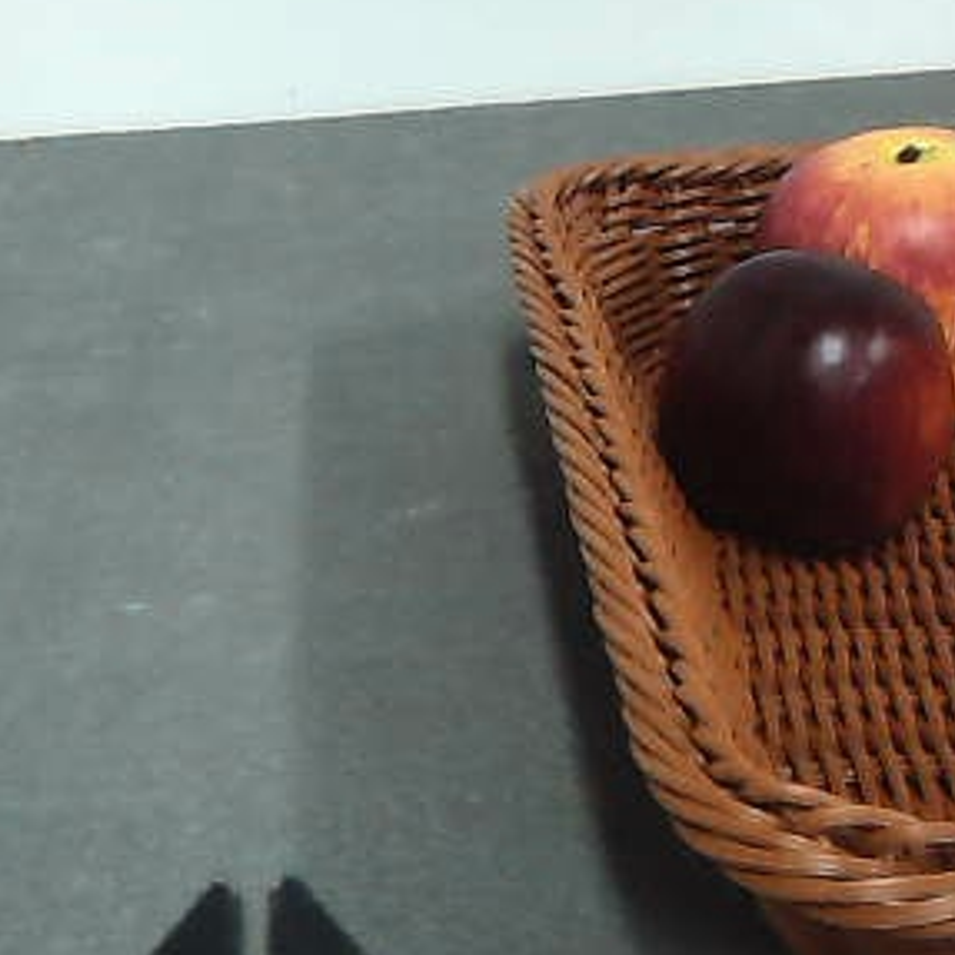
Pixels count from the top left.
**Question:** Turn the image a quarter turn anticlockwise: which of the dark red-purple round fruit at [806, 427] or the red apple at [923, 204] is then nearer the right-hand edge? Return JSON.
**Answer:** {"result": "the dark red-purple round fruit"}

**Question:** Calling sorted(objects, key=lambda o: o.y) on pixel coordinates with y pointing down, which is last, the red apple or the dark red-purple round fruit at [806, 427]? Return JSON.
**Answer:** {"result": "the dark red-purple round fruit"}

